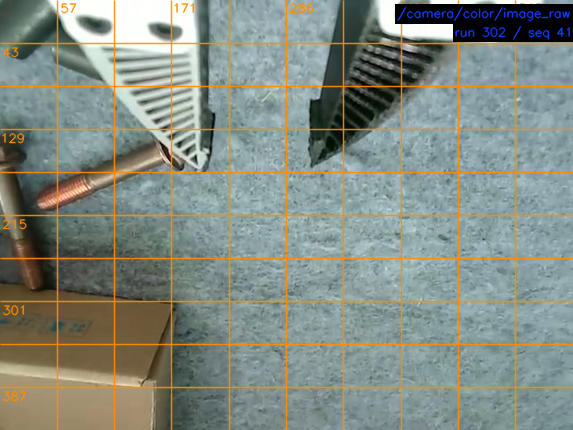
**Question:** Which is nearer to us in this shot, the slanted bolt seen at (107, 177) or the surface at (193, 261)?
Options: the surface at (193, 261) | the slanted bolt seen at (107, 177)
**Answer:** the slanted bolt seen at (107, 177)

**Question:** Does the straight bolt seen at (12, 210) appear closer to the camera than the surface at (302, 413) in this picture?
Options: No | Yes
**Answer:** Yes

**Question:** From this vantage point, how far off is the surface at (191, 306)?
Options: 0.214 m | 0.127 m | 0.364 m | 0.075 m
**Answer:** 0.214 m

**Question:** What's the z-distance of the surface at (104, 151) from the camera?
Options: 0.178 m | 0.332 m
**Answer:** 0.178 m

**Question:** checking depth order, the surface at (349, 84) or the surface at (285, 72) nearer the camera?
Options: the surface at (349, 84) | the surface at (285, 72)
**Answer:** the surface at (349, 84)

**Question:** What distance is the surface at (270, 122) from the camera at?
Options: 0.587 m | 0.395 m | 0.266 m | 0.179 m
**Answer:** 0.179 m

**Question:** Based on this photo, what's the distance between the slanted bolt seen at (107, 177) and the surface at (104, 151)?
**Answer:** 0.013 m

